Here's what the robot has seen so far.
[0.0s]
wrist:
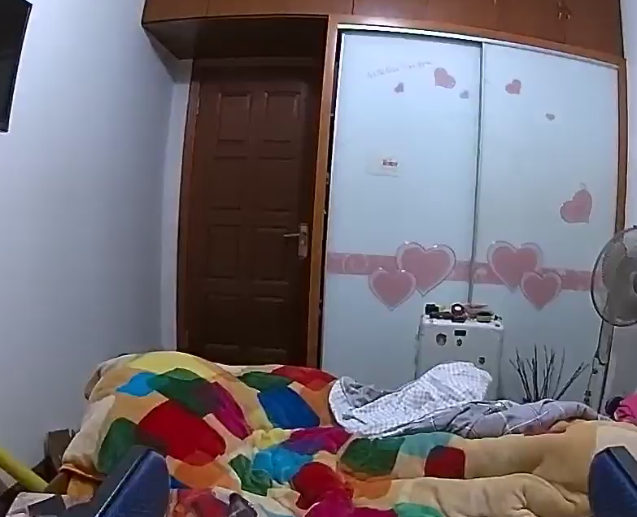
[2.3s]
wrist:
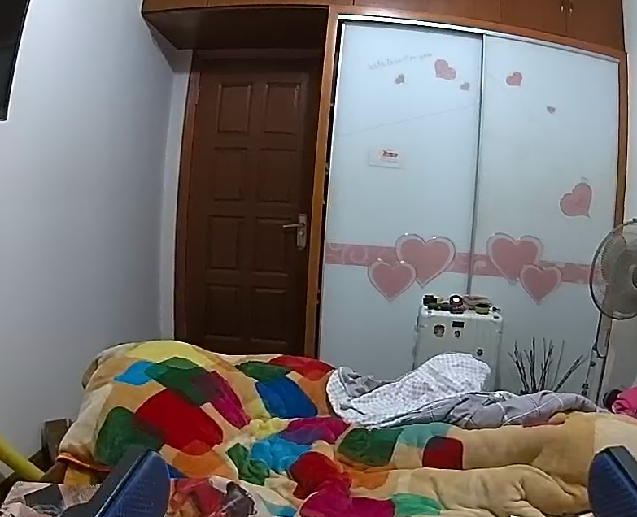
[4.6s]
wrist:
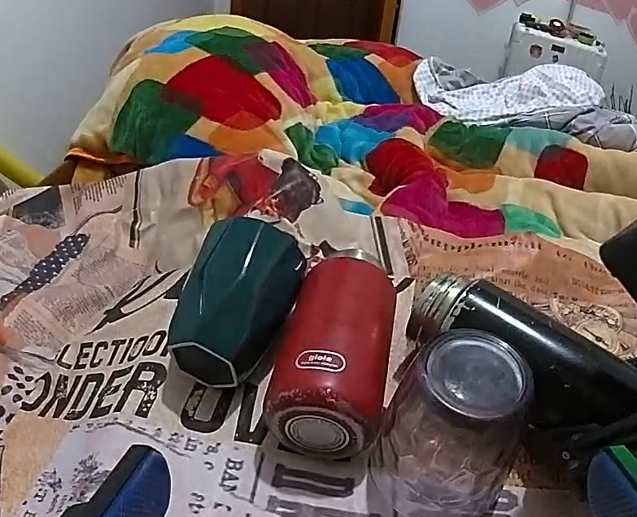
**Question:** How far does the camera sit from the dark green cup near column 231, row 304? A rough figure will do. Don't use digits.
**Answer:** One foot.

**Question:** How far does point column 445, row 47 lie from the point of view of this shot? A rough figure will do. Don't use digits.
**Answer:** Six feet.

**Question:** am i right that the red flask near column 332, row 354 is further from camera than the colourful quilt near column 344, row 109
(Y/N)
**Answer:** N.

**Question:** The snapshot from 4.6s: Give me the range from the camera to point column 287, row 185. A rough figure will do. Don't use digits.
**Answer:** Two feet.

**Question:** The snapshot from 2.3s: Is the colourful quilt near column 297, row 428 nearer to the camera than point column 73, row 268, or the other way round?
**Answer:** The colourful quilt near column 297, row 428.

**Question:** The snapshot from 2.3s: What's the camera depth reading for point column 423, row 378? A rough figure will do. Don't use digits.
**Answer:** Four feet.

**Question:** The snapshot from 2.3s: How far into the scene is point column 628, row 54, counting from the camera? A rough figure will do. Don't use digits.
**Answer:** Seven feet.

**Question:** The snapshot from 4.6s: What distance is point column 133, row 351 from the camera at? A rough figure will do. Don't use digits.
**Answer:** One foot.

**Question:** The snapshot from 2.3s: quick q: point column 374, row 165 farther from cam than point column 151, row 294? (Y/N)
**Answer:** N.

